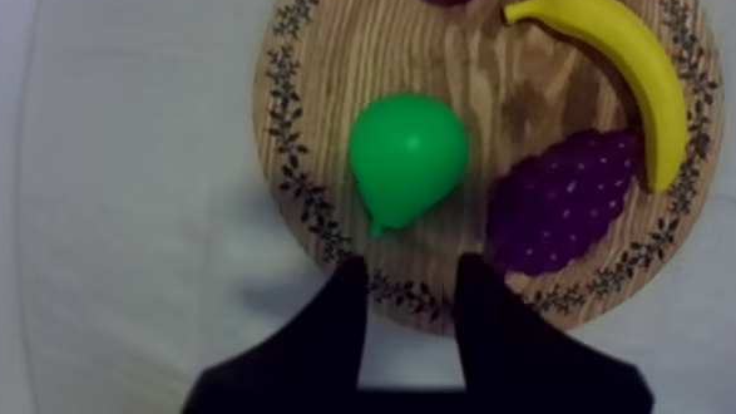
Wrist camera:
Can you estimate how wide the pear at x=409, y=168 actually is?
~6.9 centimetres
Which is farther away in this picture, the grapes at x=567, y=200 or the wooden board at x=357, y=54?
The wooden board
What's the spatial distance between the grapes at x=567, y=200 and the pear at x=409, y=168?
~9.3 centimetres
